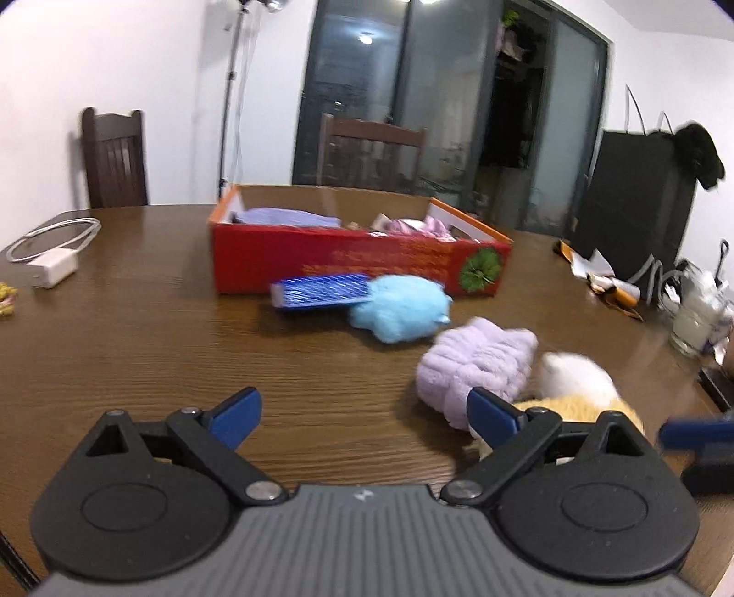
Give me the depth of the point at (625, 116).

It's 1861mm away.

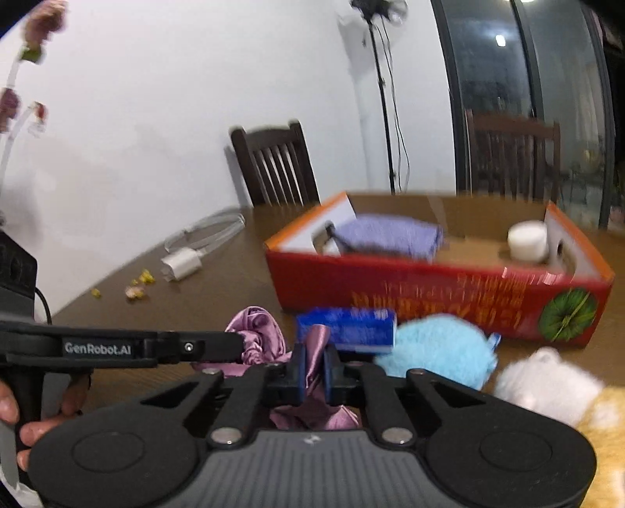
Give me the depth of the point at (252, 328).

It's 196mm away.

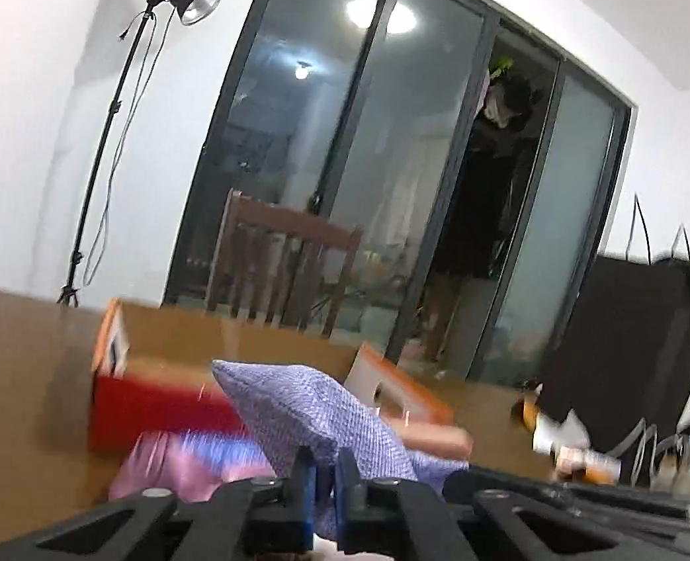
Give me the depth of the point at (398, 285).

It's 2482mm away.

